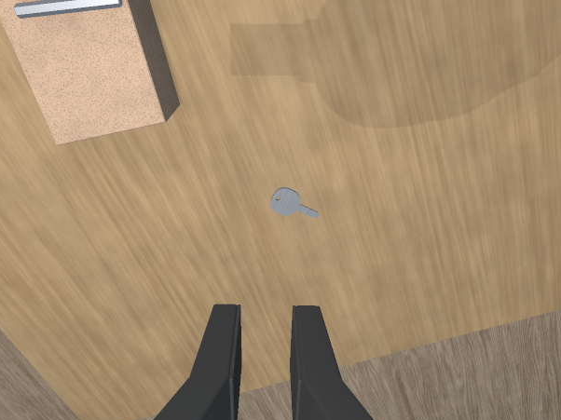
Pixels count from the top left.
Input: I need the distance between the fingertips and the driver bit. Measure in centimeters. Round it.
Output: 29 centimetres
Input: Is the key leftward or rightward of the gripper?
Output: right
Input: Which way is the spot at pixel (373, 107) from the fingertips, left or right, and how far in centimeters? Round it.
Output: right: 9 centimetres
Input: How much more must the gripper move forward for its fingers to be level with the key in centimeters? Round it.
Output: 32 centimetres
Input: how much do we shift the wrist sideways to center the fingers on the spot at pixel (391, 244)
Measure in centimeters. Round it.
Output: right: 13 centimetres
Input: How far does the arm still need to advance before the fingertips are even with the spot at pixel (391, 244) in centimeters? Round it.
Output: 33 centimetres
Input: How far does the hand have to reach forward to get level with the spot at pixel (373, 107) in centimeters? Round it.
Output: 32 centimetres
